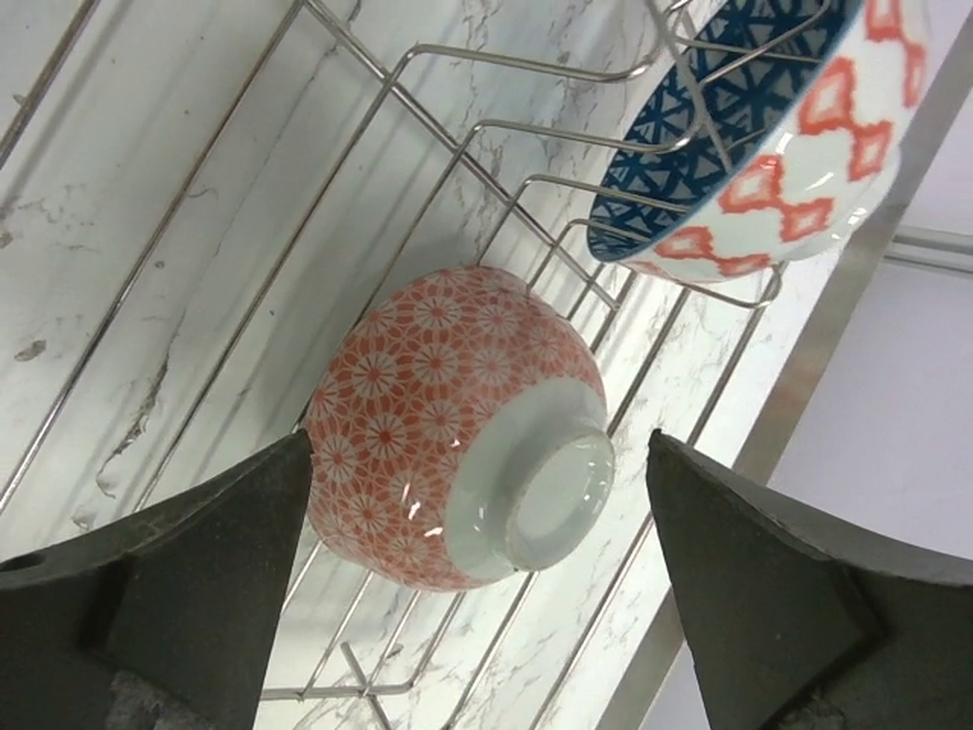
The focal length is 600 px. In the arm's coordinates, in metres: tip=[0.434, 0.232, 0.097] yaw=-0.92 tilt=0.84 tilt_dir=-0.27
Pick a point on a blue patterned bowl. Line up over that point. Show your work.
Blue patterned bowl: pixel (745, 123)
Going straight down, the gripper lands at: (421, 417)
Gap right in the picture ≈ 0.148 m
Gap up in the picture ≈ 0.075 m
Picture right, in the arm's axes = (cos(yaw), sin(yaw)) = (cos(-0.92), sin(-0.92)) = (0.606, -0.796)
Picture up, in the arm's axes = (-sin(yaw), cos(yaw)) = (0.796, 0.606)
Move = gap right × picture right + gap up × picture up = 0.148 × (0.606, -0.796) + 0.075 × (0.796, 0.606) = (0.149, -0.072) m
Target = tip + move = (0.434, 0.232) + (0.149, -0.072) = (0.583, 0.160) m
Length of the move = √(0.149² + (-0.072)²) = 0.165 m
Lined up already (within 0.02 m)? 0.165 ≥ 0.02, so no
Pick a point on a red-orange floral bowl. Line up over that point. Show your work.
Red-orange floral bowl: pixel (443, 428)
Going straight down, the gripper lands at: (421, 417)
Gap right in the picture ≈ 0.004 m
Gap up in the picture ≈ -0.003 m
Picture right, in the arm's axes = (cos(yaw), sin(yaw)) = (cos(-0.92), sin(-0.92)) = (0.606, -0.796)
Picture up, in the arm's axes = (-sin(yaw), cos(yaw)) = (0.796, 0.606)
Move = gap right × picture right + gap up × picture up = 0.004 × (0.606, -0.796) + (-0.003) × (0.796, 0.606) = (0.000, -0.005) m
Target = tip + move = (0.434, 0.232) + (0.000, -0.005) = (0.434, 0.227) m
Length of the move = √(0.000² + (-0.005)²) = 0.005 m
Lined up already (within 0.02 m)? 0.005 < 0.02, so yes
